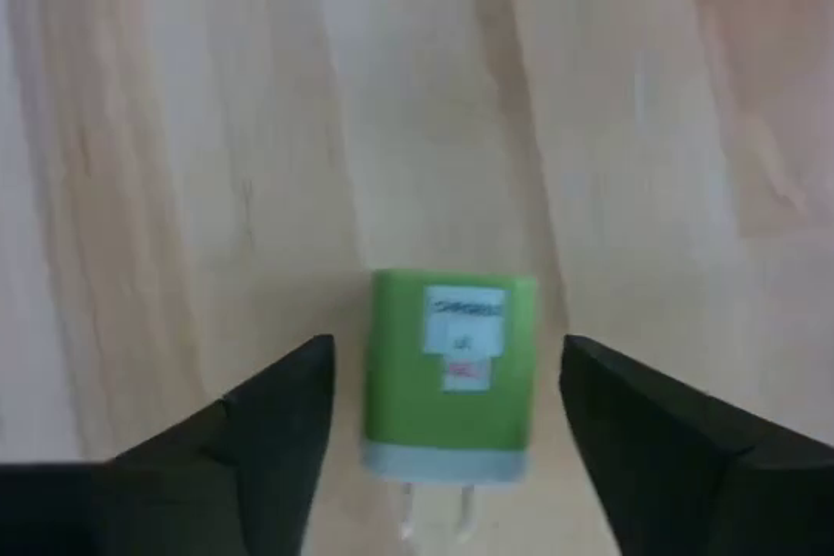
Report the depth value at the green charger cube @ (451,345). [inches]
3 inches
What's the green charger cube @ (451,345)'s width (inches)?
1 inch
